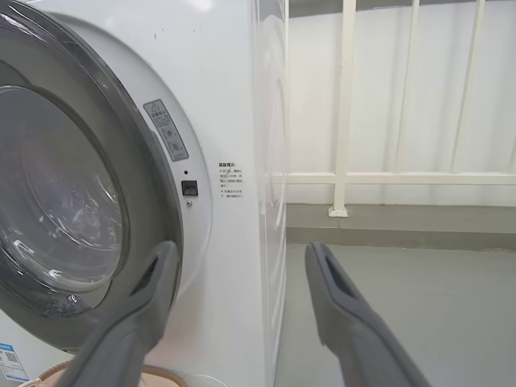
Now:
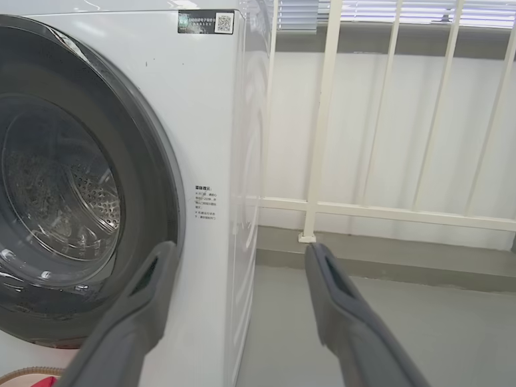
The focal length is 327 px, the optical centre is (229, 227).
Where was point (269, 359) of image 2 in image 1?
[309, 338]
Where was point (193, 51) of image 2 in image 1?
[203, 15]
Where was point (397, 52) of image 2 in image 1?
[422, 2]
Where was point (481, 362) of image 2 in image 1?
out of view
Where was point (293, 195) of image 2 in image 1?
[320, 168]
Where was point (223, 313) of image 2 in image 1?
[259, 296]
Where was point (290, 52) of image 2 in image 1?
[305, 17]
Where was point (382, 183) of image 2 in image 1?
[414, 147]
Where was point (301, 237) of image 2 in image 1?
[331, 211]
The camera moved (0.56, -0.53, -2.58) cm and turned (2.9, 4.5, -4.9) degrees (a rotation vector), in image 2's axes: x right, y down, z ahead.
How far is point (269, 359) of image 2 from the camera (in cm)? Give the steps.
Match in image 1: (309, 338)
Lens distortion: small
Corrected for the turn = (309, 338) rotated by (-2.9, -4.5, 4.9) degrees = (273, 360)
Shift in x = 273 - 269 = 4 px, too small to triangulate
Estimated depth ~ 84.4 cm
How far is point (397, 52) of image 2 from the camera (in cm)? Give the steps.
Match in image 1: (422, 2)
Lens distortion: too large to triangulate
Estimated depth ~ 116.4 cm
